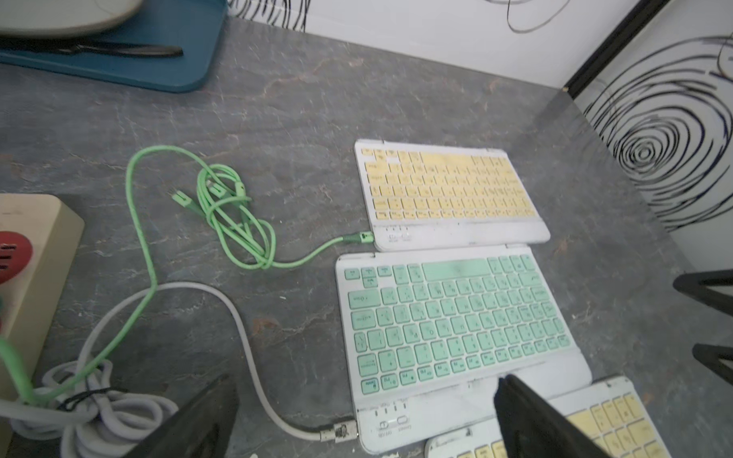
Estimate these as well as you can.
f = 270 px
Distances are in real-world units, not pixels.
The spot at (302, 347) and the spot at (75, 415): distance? About 4.9 inches
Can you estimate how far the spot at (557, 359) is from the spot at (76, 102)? About 21.1 inches
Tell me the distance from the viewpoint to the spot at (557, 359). About 10.6 inches
